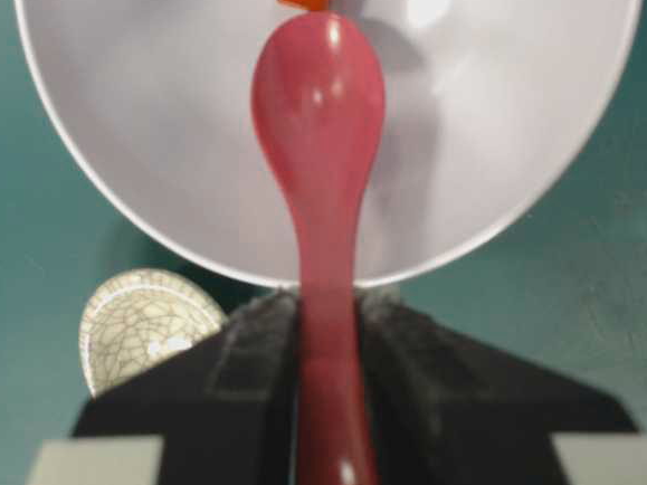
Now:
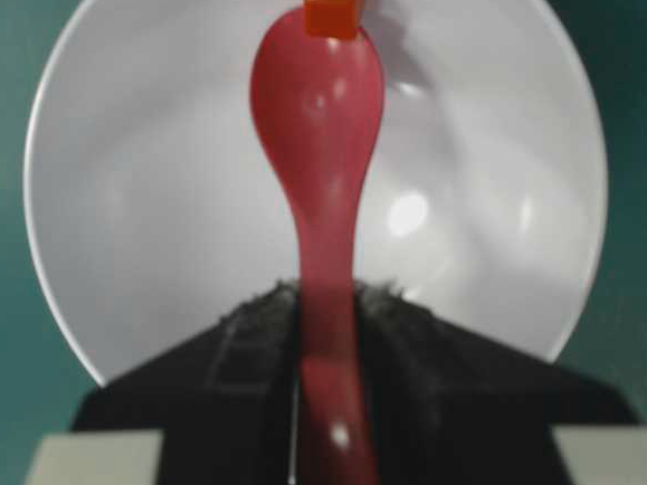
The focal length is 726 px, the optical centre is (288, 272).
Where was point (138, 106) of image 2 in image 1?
out of view
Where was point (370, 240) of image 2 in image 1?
[415, 14]
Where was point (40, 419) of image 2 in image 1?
[69, 213]
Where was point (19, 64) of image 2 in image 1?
out of view
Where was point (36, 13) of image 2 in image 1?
out of view
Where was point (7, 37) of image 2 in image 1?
out of view
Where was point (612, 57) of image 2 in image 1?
out of view
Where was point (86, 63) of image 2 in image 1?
out of view
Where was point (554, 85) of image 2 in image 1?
out of view
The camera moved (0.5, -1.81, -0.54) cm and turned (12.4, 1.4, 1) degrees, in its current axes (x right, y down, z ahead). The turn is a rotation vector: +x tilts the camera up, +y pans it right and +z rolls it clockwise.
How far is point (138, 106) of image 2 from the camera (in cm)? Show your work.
In image 1: out of view, so can't triangulate
Depth by eye ≈ 21.6 cm
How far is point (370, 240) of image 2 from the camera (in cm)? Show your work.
In image 1: (415, 14)
Lens distortion: small
Without the rotation = (415, 14) rotated by (-12.4, -1.4, -1) degrees = (388, 180)
Parallax in y = 180 - 240 = -60 px
Pixels from centre = 180 - 272 = -92 px
Depth = (focal length × move down - pixels from centre × move ahead) / parallax = (726 × (-1.81) - (-92) × (-0.54)) / (-60) = (-1314.06 - 49.68) / (-60) = -1363.74 / (-60) = 22.7 cm
